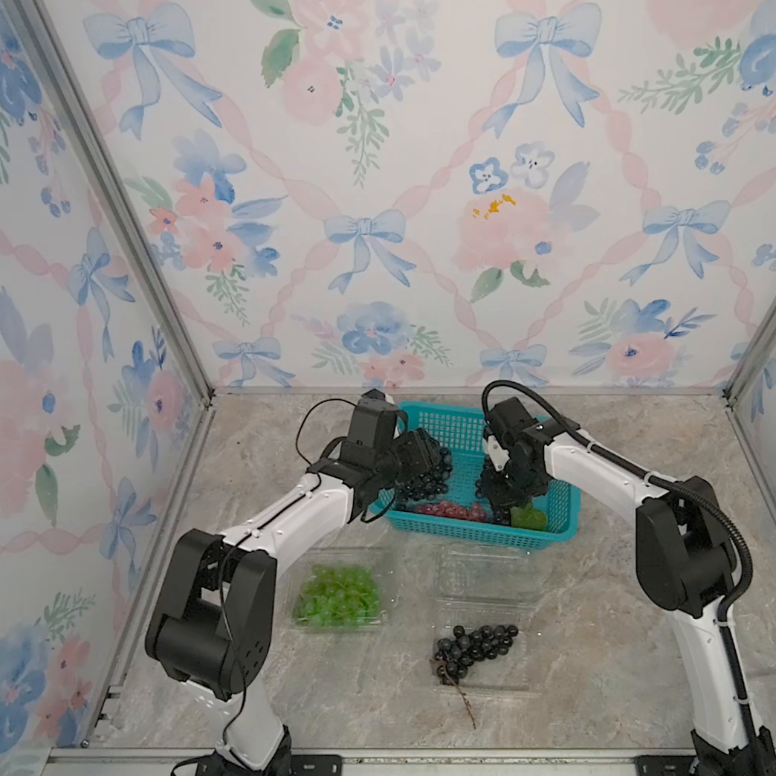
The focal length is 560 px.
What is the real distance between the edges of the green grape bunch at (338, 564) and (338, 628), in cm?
9.7
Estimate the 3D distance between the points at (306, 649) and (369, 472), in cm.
35.2
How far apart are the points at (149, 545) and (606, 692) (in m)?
0.85
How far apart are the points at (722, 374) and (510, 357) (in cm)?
48.5
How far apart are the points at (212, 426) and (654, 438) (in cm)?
93.1
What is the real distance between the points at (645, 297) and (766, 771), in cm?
80.1
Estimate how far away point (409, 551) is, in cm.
98.7
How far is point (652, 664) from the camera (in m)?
0.87
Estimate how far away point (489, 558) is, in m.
0.98
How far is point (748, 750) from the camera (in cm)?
64.8
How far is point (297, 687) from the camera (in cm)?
84.2
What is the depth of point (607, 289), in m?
1.07
